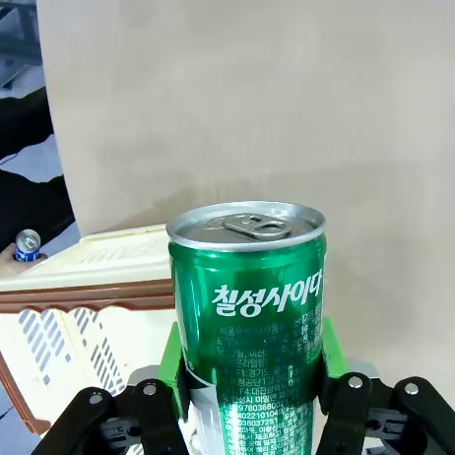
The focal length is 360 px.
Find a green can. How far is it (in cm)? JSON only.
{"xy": [248, 258], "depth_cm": 9.7}
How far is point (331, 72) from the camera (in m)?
0.332
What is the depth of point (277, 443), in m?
0.116
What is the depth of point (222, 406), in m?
0.112
